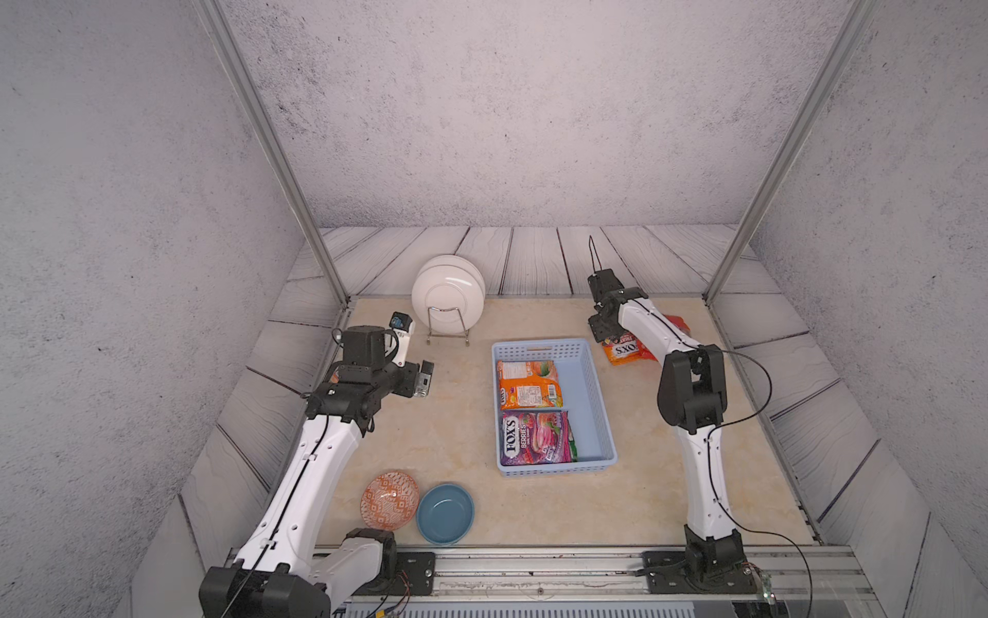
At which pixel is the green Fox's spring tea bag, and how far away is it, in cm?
(572, 445), 88.2 cm
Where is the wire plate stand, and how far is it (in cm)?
(466, 337), 110.4 cm
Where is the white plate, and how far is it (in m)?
(447, 292), 1.032 m
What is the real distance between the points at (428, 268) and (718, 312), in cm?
92.6
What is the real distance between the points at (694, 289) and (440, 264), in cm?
82.1
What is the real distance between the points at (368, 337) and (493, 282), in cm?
68.7
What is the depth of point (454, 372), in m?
1.057
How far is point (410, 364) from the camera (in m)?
0.697
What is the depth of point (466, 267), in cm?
105.7
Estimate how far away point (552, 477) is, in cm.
86.4
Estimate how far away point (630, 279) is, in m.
1.222
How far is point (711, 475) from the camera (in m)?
0.640
